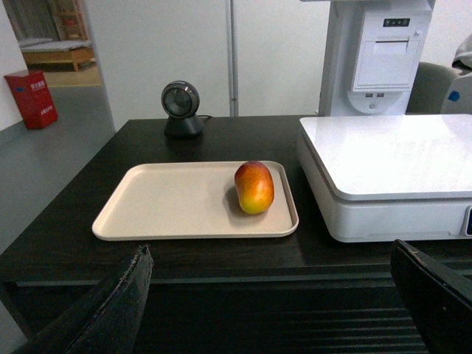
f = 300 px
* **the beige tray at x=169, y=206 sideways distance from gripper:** left 12.5 cm
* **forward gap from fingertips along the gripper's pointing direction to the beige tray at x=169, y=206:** 32.4 cm
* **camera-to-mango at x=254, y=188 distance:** 43.8 cm
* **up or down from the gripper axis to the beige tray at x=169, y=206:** down
